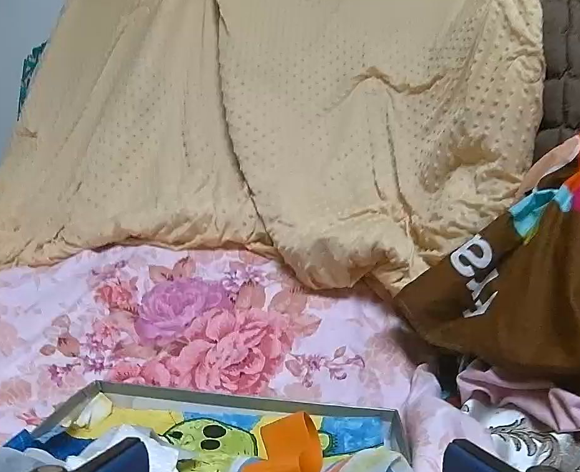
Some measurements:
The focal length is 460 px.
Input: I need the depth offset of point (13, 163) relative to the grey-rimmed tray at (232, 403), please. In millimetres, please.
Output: 510 mm
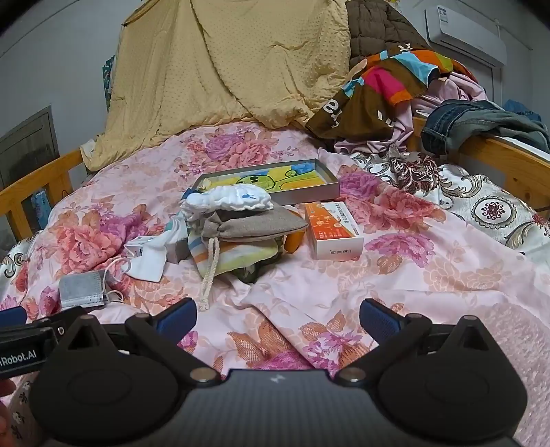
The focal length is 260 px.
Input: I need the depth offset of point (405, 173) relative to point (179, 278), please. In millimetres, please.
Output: 137 mm
